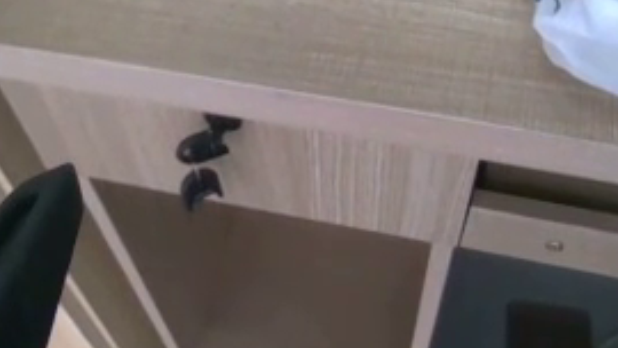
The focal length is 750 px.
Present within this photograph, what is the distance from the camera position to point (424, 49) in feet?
1.297

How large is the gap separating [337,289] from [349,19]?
2.027 feet

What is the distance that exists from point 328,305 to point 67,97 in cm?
58.0

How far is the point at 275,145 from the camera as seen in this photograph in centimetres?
44.9

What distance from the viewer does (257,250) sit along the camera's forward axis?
3.328ft

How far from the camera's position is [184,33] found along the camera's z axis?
40.6cm

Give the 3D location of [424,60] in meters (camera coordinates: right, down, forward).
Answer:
(0.059, -0.058, 0.391)

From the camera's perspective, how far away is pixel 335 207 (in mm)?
496

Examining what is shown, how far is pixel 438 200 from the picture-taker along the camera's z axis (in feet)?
1.517

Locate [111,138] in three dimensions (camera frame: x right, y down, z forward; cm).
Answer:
(-13.1, -2.3, 48.8)

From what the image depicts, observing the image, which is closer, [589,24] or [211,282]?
[589,24]

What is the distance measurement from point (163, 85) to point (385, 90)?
0.119 metres

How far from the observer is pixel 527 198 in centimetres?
46.2

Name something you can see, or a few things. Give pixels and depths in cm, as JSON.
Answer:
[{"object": "drawer handle", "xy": [195, 147], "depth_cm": 43.0}]

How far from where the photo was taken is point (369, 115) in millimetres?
382

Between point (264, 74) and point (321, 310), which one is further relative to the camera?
point (321, 310)

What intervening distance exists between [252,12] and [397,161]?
11.7cm
